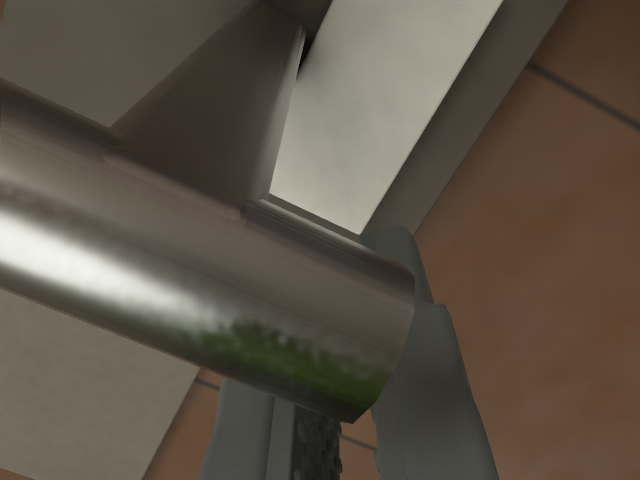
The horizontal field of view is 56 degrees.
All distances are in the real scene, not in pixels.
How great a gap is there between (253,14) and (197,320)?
9.2cm

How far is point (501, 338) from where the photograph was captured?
19.5cm

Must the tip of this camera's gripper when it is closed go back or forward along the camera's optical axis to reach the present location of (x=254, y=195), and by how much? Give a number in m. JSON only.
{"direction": "back", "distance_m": 0.094}

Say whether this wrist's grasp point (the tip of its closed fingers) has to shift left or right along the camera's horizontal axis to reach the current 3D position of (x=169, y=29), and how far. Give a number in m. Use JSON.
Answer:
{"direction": "left", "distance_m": 0.043}

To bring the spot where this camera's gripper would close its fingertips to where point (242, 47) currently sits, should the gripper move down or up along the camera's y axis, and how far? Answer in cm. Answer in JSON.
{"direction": "up", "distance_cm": 3.2}

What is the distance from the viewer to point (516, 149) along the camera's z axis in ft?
0.54

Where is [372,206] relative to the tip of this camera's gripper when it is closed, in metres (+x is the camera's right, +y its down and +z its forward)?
(0.008, -0.010, 0.016)

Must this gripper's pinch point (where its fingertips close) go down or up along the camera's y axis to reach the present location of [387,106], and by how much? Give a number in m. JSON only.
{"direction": "up", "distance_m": 0.035}

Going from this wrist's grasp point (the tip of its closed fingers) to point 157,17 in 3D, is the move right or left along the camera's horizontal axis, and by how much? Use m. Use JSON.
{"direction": "left", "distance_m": 0.046}

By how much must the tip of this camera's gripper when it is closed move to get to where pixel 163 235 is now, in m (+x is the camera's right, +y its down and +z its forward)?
(-0.018, -0.002, -0.101)

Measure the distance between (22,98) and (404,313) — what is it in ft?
0.11

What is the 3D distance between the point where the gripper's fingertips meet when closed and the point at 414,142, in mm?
33

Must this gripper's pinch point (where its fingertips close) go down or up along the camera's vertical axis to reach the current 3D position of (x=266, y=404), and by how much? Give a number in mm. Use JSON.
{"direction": "down", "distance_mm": 22}

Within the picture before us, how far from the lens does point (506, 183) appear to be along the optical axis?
0.17 meters

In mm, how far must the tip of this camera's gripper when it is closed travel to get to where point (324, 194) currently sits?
20

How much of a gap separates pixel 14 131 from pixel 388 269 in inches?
1.24

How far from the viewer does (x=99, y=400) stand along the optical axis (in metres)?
0.20

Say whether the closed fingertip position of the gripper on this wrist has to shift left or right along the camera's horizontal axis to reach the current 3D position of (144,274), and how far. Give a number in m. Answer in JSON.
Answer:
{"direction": "left", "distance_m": 0.020}

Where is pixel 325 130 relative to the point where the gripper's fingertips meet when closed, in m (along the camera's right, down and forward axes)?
(-0.005, -0.029, 0.006)

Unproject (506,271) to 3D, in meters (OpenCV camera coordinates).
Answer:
(0.057, 0.010, 0.183)
